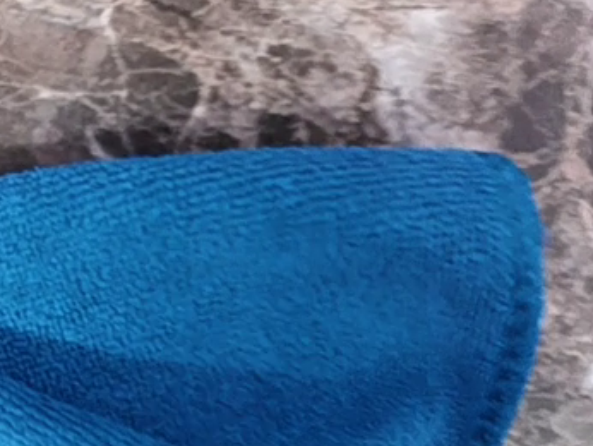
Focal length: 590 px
Say the depth of the spot at pixel (352, 102). Reply in plain English.
=> Estimated at 8.6 centimetres.
Tell me the distance between the camera and the spot at pixel (33, 167). Reply in plain English.
=> The camera is 8.0 centimetres from the spot at pixel (33, 167).
How much distance separates the camera from the spot at pixel (254, 412)? Reply in plain English.
=> Depth: 8.3 centimetres.
In the actual world, the spot at pixel (127, 225) is how far from the spot at pixel (33, 167)? Reply in plain English.
=> It's about 1.8 centimetres.
